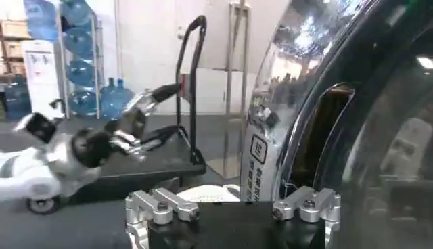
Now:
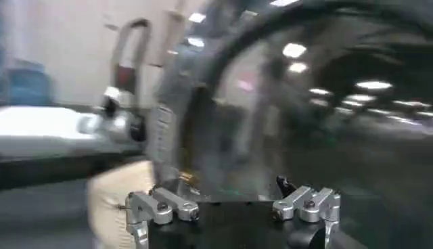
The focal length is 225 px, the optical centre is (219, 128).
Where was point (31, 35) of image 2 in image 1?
[115, 55]
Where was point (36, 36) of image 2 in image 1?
[119, 55]
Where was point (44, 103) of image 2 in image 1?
hidden
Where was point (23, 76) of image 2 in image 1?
[108, 92]
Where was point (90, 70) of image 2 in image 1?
[163, 81]
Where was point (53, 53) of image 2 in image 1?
[132, 68]
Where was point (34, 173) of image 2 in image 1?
[100, 190]
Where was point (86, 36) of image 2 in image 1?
[158, 48]
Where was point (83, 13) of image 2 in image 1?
[155, 27]
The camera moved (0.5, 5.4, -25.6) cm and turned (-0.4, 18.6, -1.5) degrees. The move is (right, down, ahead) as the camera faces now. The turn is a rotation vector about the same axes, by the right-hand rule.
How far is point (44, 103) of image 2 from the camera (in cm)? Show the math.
Match in image 1: hidden, so can't triangulate
Depth ≈ 236.1 cm
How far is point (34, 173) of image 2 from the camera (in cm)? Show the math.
Match in image 1: (100, 190)
Lens distortion: small
Corrected for the turn = (100, 190) rotated by (0.4, -18.6, 1.5) degrees = (-20, 201)
Disparity in x = -20 - 34 = -54 px
Pixels from centre = -20 - 219 = -239 px
Depth = (focal length * move right - pixels from centre * move ahead) / disparity = (225 * 0.5 - (-239) * (-25.6)) / (-54) = (112.5 - 6118.4) / (-54) = -6005.9 / (-54) = 111.2 cm
